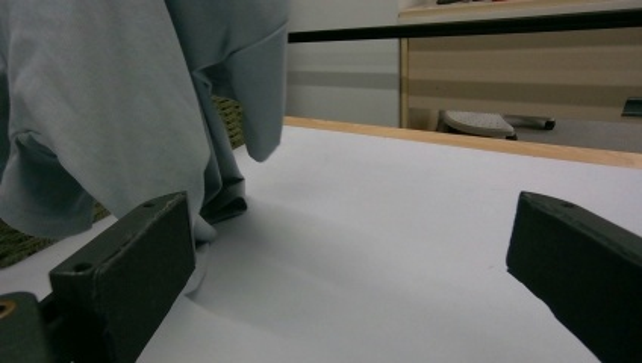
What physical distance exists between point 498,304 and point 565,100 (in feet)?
4.364

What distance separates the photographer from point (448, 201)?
34.0cm

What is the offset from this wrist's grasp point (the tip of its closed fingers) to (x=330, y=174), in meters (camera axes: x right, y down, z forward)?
(0.005, -0.015, 0.311)

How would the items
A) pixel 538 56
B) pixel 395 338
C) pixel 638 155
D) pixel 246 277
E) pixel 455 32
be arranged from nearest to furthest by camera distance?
pixel 395 338, pixel 246 277, pixel 638 155, pixel 455 32, pixel 538 56

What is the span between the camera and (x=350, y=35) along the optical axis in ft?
4.024

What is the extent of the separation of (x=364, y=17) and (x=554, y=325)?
1.501m

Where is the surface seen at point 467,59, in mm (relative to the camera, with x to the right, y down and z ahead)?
(600, -498, 1340)

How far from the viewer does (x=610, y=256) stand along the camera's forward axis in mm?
60

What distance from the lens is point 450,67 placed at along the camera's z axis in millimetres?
1393

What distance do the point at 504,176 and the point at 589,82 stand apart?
1.132 metres

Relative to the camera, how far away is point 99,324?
54mm

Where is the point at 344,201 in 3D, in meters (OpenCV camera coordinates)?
(0.027, 0.023, 0.364)

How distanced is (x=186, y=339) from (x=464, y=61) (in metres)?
1.449

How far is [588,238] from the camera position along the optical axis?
0.064m

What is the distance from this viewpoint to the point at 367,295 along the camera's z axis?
24.5 centimetres

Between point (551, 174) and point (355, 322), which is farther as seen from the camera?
point (551, 174)

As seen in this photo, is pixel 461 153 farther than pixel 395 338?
Yes

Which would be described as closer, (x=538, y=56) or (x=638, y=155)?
(x=638, y=155)

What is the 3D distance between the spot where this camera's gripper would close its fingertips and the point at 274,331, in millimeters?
155

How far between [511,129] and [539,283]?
1.963m

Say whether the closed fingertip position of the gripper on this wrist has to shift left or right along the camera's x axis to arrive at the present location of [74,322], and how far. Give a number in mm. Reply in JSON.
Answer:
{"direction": "left", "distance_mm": 49}

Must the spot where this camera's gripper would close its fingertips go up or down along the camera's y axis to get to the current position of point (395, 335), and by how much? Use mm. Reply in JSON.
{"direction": "down", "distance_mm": 94}

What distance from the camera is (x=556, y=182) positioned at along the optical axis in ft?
1.148

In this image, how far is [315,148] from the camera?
0.502m

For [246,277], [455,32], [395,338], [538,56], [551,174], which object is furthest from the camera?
[538,56]

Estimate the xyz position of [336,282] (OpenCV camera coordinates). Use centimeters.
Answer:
(1.3, 8.0, 26.1)

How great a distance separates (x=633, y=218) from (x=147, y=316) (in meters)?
0.379
